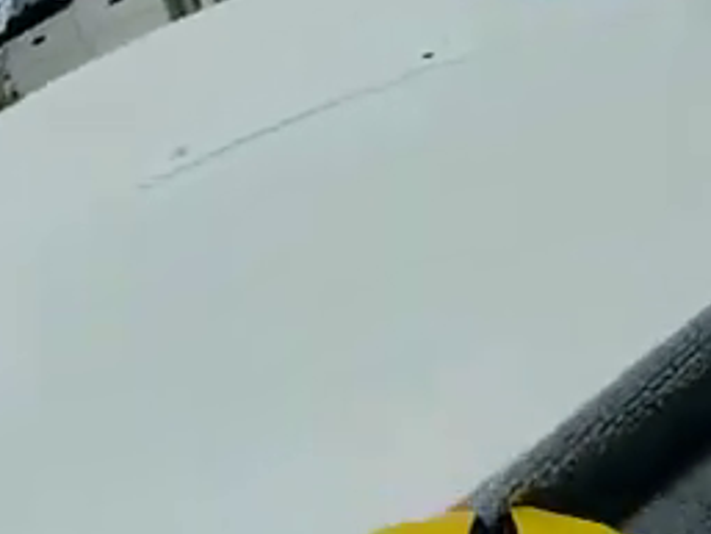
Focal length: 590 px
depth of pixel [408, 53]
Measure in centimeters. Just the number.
44.6
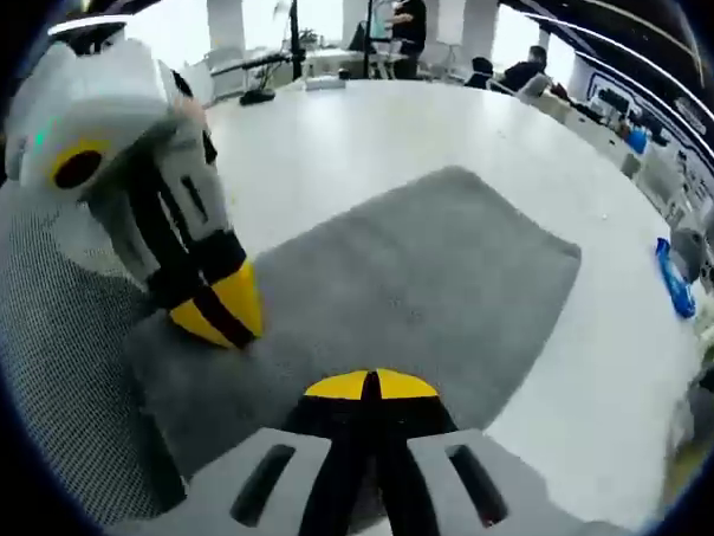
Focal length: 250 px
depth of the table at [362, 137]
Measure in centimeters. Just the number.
33.1
